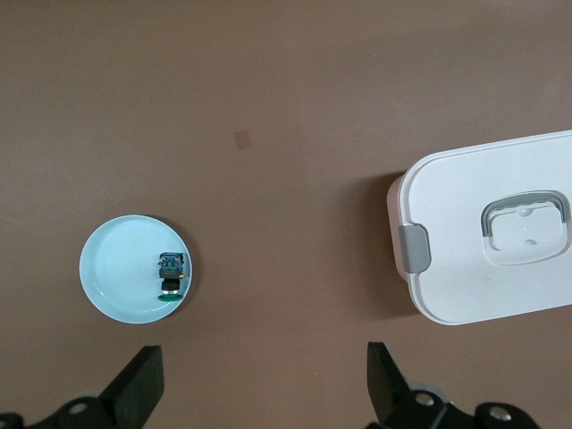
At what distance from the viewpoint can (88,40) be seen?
0.559 m

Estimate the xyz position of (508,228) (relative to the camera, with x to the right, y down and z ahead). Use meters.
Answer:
(0.293, 0.013, 0.458)

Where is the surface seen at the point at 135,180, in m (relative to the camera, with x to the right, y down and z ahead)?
(-0.258, -0.064, 0.580)

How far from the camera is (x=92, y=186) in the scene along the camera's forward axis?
1.894 ft

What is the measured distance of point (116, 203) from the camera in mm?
581

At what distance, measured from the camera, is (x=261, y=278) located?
60.2 centimetres

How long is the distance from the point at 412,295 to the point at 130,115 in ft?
1.710

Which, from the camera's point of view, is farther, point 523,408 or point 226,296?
point 523,408

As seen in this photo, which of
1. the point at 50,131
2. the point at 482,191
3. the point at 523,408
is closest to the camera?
the point at 482,191

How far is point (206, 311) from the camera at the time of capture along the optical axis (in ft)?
1.977

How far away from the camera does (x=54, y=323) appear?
592 mm

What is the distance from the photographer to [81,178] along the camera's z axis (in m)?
0.575

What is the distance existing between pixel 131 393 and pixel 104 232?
1.723 ft

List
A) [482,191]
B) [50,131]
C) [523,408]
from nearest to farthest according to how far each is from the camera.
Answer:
[482,191]
[50,131]
[523,408]

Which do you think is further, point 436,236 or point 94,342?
point 94,342

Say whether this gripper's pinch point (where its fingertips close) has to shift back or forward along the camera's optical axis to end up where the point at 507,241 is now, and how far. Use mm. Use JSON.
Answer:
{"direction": "forward", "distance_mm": 296}

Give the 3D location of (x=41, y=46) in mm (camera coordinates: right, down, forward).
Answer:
(-400, -279, 557)

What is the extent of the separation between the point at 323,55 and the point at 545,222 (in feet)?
1.361

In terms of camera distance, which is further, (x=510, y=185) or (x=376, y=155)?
(x=376, y=155)

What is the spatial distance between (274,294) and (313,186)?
0.654ft

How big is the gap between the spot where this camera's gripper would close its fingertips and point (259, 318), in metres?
0.459

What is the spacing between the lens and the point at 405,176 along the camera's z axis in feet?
1.492

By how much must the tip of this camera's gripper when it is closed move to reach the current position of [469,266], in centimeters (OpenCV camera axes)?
(25.4, 0.3, 30.0)

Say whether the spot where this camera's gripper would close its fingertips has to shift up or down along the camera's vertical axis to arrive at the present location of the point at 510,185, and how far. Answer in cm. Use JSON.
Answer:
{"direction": "up", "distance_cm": 10.6}

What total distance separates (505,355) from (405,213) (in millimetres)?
398

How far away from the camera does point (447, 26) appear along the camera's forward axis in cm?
58.2

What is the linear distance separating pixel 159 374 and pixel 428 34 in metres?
0.646
